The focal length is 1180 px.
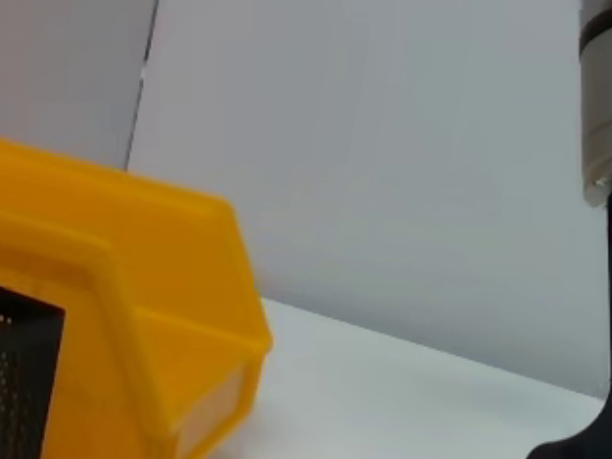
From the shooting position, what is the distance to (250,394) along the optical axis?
0.546m

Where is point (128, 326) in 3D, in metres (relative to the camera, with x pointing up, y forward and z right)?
(-0.035, 0.426, -0.063)

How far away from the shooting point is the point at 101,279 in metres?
0.423

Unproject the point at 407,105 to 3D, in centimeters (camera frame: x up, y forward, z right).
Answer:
(9.1, 86.4, 7.4)

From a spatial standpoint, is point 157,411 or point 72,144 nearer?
point 157,411

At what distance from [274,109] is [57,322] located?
21.18 inches

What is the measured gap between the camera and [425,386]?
74.8 centimetres

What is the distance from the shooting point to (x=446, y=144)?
0.862 meters

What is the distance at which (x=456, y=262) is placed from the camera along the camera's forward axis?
2.866ft

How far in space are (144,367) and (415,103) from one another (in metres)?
0.477

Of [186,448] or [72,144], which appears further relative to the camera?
[72,144]

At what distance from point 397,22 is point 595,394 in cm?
31.0

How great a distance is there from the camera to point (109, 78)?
2.842ft

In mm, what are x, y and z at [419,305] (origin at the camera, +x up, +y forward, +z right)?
(-57, 885, 85)

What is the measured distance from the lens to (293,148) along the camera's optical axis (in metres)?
0.889

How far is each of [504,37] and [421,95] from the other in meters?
0.072

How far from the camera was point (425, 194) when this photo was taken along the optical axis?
2.857 feet

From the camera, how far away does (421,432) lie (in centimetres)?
66.1

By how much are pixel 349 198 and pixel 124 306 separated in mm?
473

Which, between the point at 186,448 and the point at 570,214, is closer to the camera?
the point at 186,448

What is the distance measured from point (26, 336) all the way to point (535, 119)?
560mm
